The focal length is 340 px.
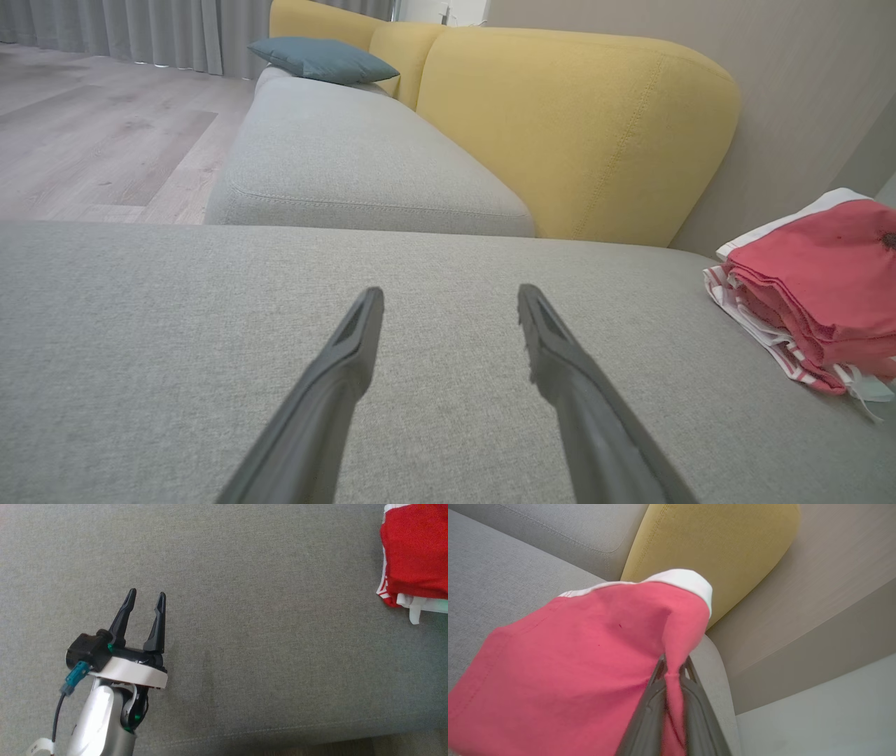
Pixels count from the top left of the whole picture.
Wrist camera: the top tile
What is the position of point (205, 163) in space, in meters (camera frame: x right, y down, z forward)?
(-0.922, -0.394, 1.274)

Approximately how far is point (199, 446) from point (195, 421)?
0.042 ft

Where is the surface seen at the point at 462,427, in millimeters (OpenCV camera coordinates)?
(7, 87, 184)

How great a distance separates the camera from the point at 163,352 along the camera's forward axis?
0.595 feet

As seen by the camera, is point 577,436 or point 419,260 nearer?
point 577,436

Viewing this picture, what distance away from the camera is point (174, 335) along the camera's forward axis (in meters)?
0.192

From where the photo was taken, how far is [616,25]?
3.039 ft

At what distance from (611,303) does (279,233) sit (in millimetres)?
329

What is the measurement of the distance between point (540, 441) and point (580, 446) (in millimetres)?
141

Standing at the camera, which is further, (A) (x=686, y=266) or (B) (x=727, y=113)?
(B) (x=727, y=113)

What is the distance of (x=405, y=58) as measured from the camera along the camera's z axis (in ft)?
5.109

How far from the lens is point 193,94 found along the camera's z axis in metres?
2.105

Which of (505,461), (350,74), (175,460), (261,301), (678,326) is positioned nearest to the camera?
(175,460)

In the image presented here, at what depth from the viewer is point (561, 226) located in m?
0.680

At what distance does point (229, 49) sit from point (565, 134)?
11.028 feet

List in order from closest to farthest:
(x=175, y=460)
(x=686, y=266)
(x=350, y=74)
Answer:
(x=175, y=460) → (x=686, y=266) → (x=350, y=74)

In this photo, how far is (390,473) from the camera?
0.156 metres

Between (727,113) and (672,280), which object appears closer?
(672,280)

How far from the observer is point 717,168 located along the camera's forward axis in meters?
0.671

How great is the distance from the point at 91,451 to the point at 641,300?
420 millimetres

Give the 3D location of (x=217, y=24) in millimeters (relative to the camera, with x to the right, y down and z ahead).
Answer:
(-1863, -1965, 2664)

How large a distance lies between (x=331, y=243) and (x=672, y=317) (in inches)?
13.49

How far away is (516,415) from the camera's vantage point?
19.7 centimetres
